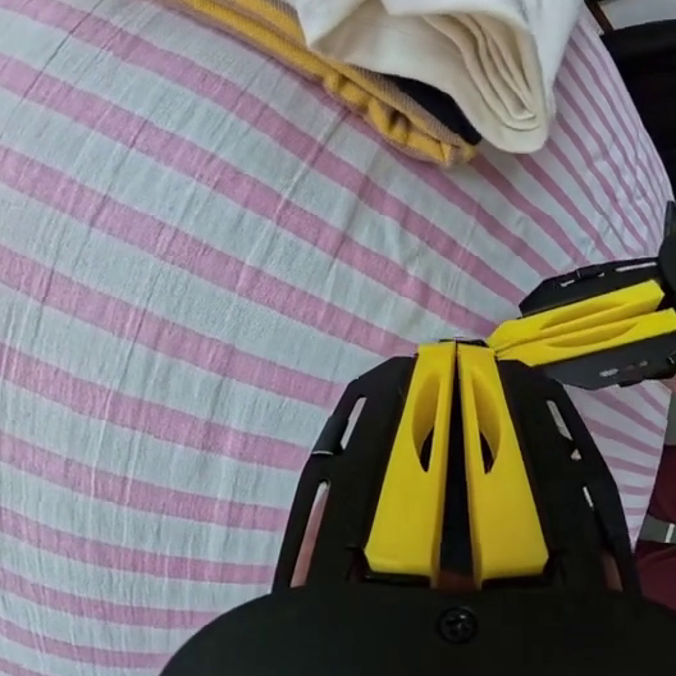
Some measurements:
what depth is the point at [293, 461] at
22.2 centimeters

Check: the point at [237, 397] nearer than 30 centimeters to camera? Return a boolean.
True

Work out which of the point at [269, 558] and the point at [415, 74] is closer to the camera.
The point at [415, 74]

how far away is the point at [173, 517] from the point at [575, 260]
42.7 centimeters

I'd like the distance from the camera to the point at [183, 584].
18.9 centimeters

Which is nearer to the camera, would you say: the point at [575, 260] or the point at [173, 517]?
The point at [173, 517]

